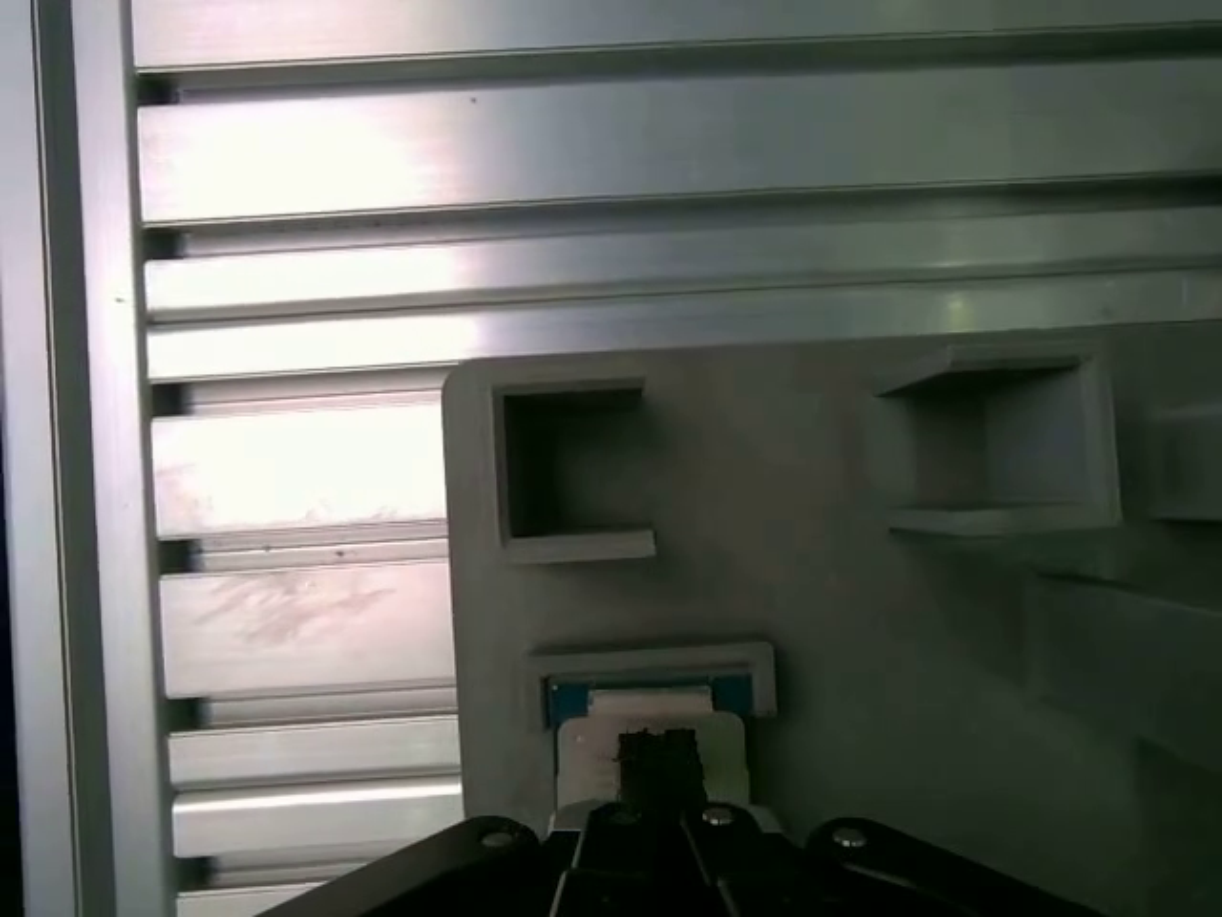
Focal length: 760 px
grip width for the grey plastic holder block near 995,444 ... 2.0 in
